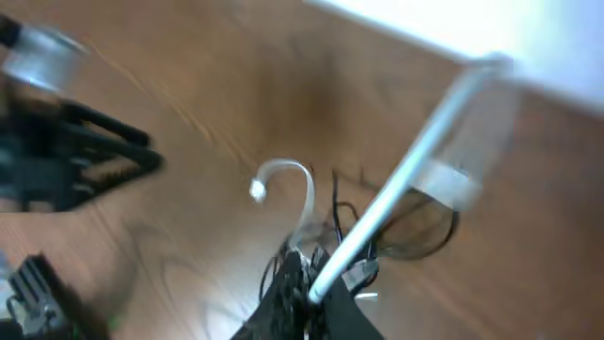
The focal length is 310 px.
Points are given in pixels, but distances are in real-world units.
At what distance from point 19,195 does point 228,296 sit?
33.0 cm

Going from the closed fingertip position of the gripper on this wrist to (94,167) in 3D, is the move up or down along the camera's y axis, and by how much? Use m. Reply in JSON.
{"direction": "up", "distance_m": 0.036}

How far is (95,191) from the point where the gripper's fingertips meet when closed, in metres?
0.226

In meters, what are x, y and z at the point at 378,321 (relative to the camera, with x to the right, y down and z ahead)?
(0.107, 0.205, 0.408)

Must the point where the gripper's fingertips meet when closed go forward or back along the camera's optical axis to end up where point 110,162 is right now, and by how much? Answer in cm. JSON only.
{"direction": "forward", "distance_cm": 16.6}

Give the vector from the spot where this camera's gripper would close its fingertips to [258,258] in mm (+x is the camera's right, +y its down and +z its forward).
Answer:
(-64, 106, 386)

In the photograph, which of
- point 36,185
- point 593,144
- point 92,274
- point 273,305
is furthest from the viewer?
point 92,274

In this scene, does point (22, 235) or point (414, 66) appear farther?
point (22, 235)

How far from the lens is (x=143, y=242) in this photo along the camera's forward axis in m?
0.551

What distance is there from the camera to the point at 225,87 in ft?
1.966

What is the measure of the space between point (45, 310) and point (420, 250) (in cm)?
63.8

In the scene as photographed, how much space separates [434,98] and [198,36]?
501mm

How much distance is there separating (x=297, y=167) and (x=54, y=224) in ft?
1.739

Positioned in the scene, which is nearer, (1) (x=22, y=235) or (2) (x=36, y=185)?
(2) (x=36, y=185)

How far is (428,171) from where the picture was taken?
17.49 inches

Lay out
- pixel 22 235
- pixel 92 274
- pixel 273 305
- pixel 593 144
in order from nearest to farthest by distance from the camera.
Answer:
pixel 273 305
pixel 593 144
pixel 92 274
pixel 22 235

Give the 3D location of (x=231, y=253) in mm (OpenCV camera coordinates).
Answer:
(-109, 137, 496)

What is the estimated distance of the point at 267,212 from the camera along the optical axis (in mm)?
498

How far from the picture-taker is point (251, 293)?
0.468 m

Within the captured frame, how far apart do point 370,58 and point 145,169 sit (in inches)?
16.15

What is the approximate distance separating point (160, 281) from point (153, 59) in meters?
0.474

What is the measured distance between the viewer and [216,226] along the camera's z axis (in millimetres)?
518

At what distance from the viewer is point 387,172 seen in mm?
461

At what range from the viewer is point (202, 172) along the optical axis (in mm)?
557

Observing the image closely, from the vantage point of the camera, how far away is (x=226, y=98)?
58.9 centimetres

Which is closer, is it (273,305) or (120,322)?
(273,305)

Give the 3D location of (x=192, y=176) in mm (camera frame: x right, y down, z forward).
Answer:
(-196, 14, 561)
